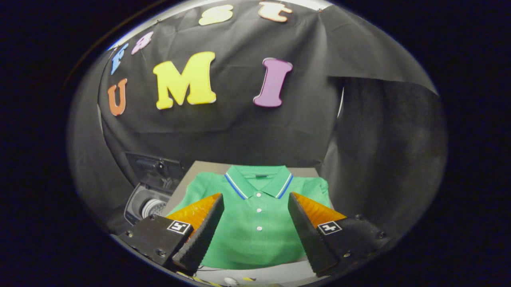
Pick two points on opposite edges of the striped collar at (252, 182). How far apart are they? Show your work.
Real size ≈ 12.3 cm
Opposite edges: (229, 182), (290, 182)
Size in the image = 290 − 229 = 61 px
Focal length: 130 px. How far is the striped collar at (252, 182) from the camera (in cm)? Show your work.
Distance = focal length × real size ÷ size in the image = 130 × 12.3 ÷ 61 = 26.2 cm
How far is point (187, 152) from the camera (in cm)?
67.2
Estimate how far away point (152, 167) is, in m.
0.352
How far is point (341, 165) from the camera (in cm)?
54.8
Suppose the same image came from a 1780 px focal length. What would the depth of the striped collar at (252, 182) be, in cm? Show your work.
Distance = focal length × real size ÷ size in the image = 1780 × 12.3 ÷ 61 = 358.9 cm
